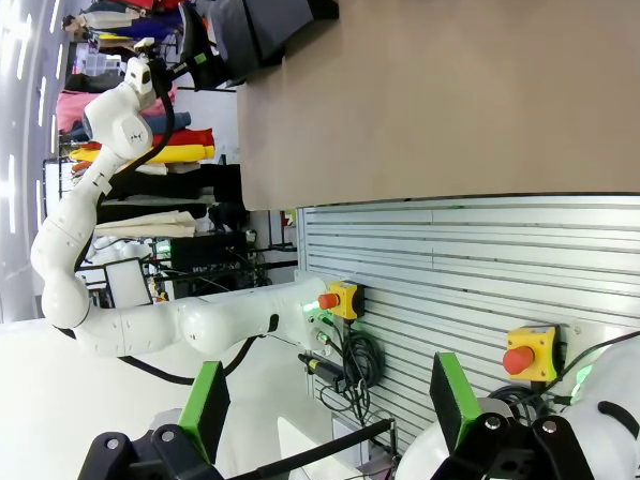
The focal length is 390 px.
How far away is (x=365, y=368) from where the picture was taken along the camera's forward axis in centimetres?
90.6

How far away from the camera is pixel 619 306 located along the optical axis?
0.430 metres

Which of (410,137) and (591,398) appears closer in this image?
(591,398)

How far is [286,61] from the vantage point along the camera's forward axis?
0.856 metres

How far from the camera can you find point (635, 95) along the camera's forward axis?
0.943ft

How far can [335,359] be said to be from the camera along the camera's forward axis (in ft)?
3.373

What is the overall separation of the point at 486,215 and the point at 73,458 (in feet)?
4.273

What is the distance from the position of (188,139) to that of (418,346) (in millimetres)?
1723

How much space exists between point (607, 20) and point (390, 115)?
36.9 cm

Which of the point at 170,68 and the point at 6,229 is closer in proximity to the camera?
the point at 170,68

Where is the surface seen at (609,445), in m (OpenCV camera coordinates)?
(0.243, 0.169, 0.229)

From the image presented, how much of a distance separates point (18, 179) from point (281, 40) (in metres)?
4.643

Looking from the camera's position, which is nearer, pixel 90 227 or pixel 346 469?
pixel 90 227

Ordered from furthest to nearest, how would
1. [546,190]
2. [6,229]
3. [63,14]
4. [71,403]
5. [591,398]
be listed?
[63,14] > [6,229] > [71,403] > [546,190] > [591,398]

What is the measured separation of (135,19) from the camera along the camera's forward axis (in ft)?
10.700

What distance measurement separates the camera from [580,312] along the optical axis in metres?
0.485

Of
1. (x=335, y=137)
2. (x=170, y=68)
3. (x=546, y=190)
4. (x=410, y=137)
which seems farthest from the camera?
(x=170, y=68)

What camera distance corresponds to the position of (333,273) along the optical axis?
1028mm

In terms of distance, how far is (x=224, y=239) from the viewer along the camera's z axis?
3.369 meters

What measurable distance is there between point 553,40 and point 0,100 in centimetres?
535.8

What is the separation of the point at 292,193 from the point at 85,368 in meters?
0.787

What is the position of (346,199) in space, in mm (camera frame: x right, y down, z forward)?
(49, -75, 722)

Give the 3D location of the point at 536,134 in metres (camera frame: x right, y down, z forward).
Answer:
(0.253, -0.126, 0.400)
